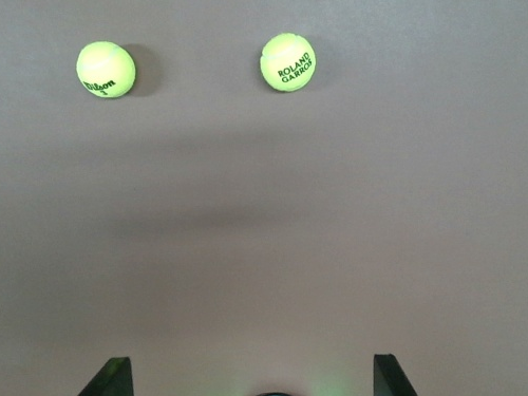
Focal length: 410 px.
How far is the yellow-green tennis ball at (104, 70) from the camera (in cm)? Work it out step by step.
Real size ≈ 6.6 cm
Edge pixels: (87, 88), (125, 50)
Apparent size = √((125 − 87)² + (88 − 50)²) = 54 px
Distance from the camera = focal length × real size / apparent size = 410 × 6.6 / 54 = 50.1 cm
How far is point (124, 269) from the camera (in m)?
0.642
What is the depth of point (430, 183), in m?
0.582
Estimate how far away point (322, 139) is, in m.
0.568
